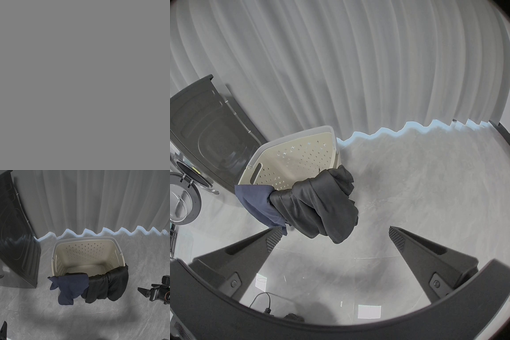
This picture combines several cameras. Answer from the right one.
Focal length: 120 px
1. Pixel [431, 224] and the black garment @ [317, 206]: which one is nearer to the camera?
The black garment @ [317, 206].
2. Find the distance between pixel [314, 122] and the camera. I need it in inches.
29.5 inches.
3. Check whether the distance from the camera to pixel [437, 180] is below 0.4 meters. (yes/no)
No.
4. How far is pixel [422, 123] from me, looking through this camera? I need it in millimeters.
735 millimeters.
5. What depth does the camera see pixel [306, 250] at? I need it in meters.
0.473 meters.
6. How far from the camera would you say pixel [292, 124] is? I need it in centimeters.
80.0 centimeters.
